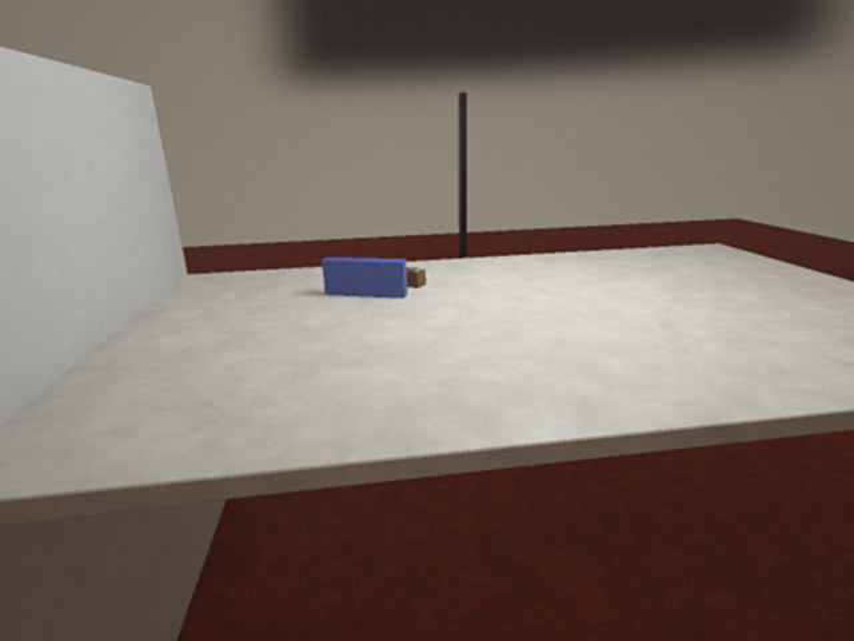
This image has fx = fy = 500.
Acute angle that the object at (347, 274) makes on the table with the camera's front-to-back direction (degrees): 77
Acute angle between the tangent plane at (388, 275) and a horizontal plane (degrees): 90
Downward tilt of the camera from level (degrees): 20
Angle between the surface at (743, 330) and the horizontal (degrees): 0
